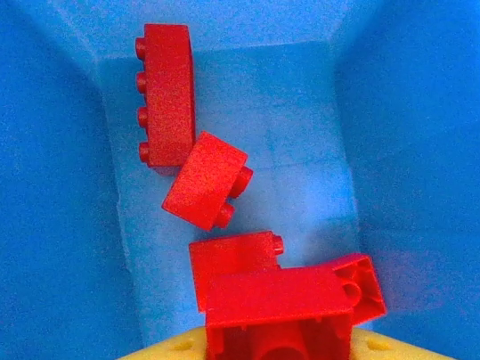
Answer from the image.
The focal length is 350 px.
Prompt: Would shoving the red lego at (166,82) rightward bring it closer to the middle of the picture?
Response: yes

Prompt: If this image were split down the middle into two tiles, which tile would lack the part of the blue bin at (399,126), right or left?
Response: left

